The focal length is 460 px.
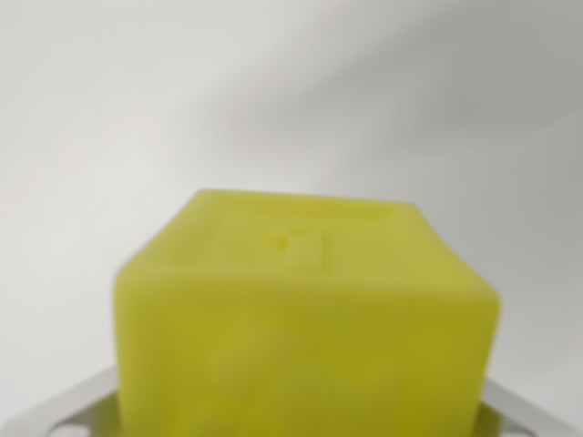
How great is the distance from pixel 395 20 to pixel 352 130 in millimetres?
56

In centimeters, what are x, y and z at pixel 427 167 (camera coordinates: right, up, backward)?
(6.9, 2.8, -24.8)

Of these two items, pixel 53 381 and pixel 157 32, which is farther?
pixel 53 381

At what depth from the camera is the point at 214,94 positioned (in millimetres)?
238

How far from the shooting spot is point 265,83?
236mm

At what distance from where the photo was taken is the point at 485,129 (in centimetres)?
24.2

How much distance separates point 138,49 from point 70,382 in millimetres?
207

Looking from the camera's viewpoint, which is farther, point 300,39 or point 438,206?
point 438,206

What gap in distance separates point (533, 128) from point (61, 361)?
30.4 centimetres

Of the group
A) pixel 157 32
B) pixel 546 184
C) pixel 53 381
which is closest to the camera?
pixel 157 32

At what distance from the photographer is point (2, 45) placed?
231mm

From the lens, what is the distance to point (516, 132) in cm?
24.2

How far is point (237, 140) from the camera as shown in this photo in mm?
245

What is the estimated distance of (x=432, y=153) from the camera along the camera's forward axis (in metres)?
0.246

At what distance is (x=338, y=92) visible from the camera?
0.777ft

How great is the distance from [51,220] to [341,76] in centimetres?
17.8

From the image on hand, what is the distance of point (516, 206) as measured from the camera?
0.255 m

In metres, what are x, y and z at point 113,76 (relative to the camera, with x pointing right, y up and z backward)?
(-0.094, 0.073, -0.236)

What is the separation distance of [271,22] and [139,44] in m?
0.066

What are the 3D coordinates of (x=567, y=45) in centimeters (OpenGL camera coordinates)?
(13.2, 8.6, -22.8)

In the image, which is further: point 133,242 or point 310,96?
point 133,242

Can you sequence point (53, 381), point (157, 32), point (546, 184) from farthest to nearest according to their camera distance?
point (53, 381)
point (546, 184)
point (157, 32)

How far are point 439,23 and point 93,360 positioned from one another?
27.5 cm
